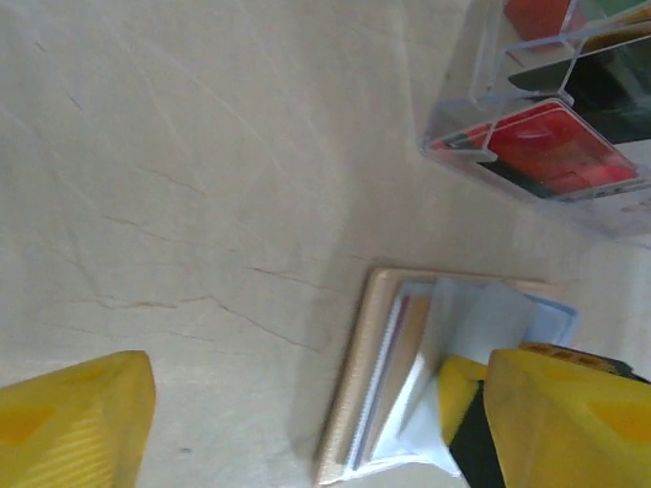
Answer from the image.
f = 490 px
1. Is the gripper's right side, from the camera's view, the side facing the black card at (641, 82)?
yes
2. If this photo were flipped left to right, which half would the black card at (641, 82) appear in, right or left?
left
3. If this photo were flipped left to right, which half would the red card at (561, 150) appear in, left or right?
left
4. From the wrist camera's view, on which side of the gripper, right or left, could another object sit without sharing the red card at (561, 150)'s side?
left
